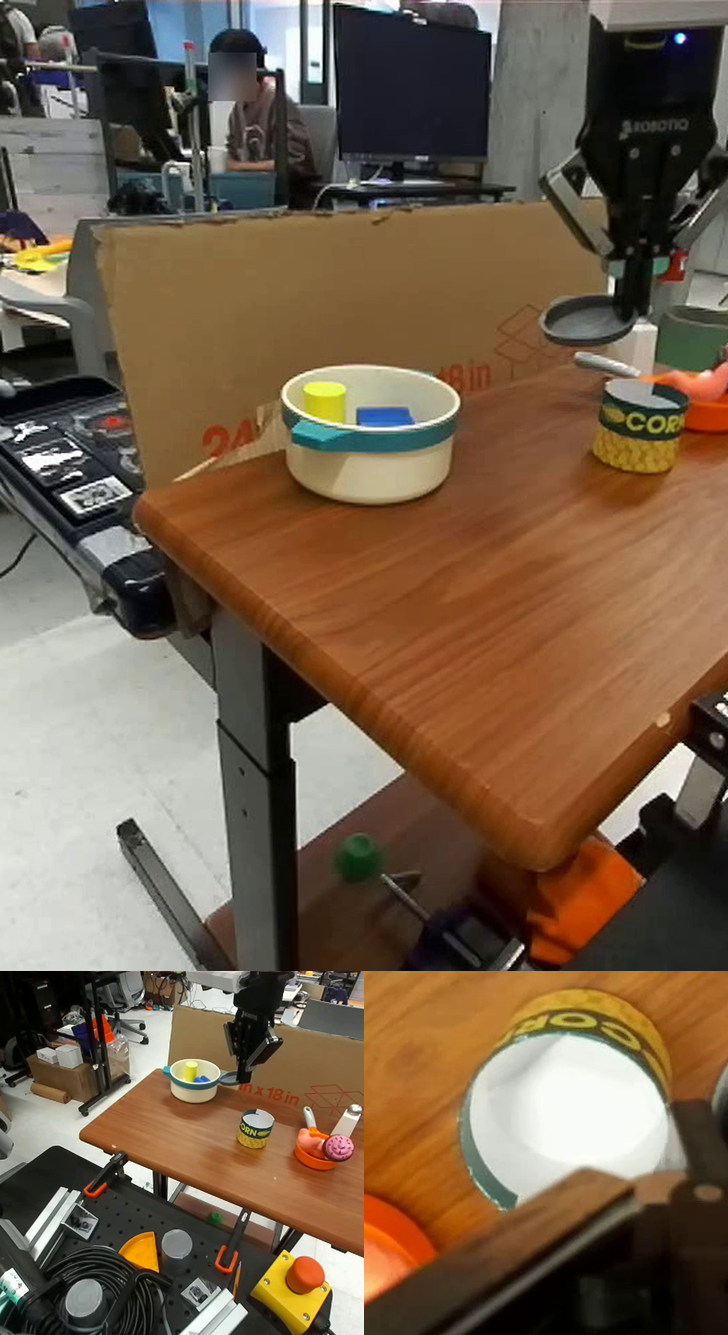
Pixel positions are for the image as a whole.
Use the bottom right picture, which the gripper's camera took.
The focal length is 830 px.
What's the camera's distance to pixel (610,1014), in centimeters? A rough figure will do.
I'd estimate 26 centimeters.

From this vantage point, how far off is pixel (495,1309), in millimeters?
101 millimeters from the camera.

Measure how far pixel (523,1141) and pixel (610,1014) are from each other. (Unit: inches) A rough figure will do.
2 inches

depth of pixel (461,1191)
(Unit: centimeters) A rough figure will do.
It's about 32 centimeters away.

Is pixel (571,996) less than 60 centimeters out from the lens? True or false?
True.

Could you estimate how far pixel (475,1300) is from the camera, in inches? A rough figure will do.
The depth is 4 inches.

